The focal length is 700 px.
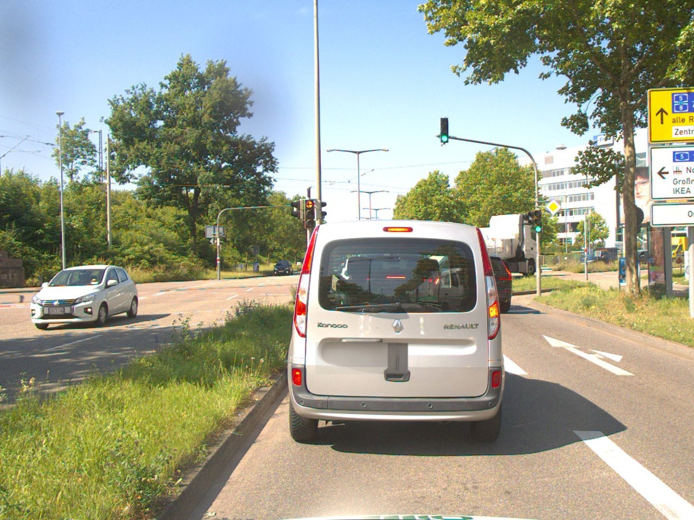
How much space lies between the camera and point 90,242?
1891 inches

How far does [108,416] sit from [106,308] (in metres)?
13.4

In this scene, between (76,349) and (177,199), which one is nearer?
(76,349)

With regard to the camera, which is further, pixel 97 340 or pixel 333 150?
pixel 333 150

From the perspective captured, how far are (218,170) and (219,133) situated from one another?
3850 millimetres

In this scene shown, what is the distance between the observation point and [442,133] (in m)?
23.6

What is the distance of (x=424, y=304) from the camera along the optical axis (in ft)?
17.3

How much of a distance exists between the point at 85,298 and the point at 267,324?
24.8ft

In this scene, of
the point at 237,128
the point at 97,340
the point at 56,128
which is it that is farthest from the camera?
the point at 237,128

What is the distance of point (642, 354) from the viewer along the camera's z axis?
36.3 ft

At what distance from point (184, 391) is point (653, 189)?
12.4 metres

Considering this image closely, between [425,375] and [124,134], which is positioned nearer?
[425,375]

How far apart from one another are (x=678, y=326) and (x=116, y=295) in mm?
13708

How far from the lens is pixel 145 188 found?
66258 mm

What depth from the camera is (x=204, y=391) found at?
6.55 meters

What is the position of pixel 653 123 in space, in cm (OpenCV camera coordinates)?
(681, -288, 1521)

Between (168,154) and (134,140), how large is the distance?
3898 millimetres

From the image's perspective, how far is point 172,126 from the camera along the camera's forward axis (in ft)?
245

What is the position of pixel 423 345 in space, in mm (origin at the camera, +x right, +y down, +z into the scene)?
(584, 619, 5293)

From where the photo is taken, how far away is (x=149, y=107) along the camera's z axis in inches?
2787

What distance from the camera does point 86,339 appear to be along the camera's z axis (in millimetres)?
14765

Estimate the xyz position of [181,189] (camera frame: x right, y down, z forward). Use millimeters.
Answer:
(-16674, -6786, 71712)

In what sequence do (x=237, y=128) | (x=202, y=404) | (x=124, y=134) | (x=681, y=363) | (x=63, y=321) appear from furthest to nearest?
(x=237, y=128) → (x=124, y=134) → (x=63, y=321) → (x=681, y=363) → (x=202, y=404)
